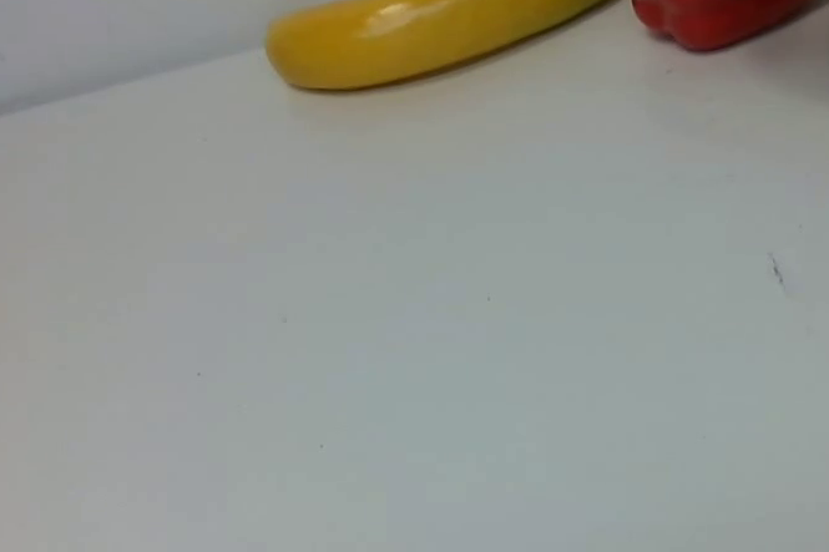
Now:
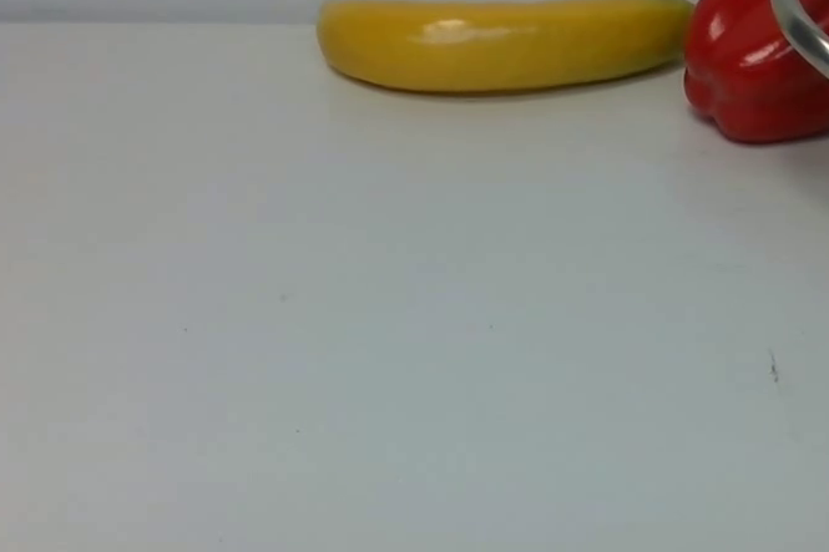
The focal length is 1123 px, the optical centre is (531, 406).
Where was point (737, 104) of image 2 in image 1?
[689, 13]
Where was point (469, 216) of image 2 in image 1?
[449, 194]
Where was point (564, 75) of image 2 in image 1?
[514, 31]
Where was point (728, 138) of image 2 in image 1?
[690, 50]
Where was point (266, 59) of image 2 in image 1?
[227, 92]
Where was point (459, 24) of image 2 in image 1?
[399, 8]
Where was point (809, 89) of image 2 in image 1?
out of view
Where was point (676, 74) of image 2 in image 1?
[624, 0]
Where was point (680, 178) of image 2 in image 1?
[649, 103]
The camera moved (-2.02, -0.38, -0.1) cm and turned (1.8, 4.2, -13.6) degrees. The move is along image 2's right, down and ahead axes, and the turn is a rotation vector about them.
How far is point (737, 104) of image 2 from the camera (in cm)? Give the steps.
In image 1: (689, 13)
Lens distortion: small
Corrected for the turn = (689, 13) rotated by (-1.8, -4.2, 13.6) degrees = (687, 93)
Disparity in x = 687 - 737 = -50 px
Pixels from centre = 687 - 531 = 156 px
Depth = (focal length · move right - pixels from centre · move ahead) / disparity = (1123 · (-2.02) - 156 · (-0.1)) / (-50) = (-2268.46 - (-15.6)) / (-50) = -2252.86 / (-50) = 45.1 cm
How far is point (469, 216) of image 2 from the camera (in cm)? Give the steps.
In image 1: (449, 194)
Lens distortion: small
Corrected for the turn = (449, 194) rotated by (-1.8, -4.2, 13.6) degrees = (415, 206)
Disparity in x = 415 - 469 = -54 px
Pixels from centre = 415 - 531 = -116 px
Depth = (focal length · move right - pixels from centre · move ahead) / disparity = (1123 · (-2.02) - (-116) · (-0.1)) / (-54) = (-2268.46 - 11.6) / (-54) = -2280.06 / (-54) = 42.2 cm
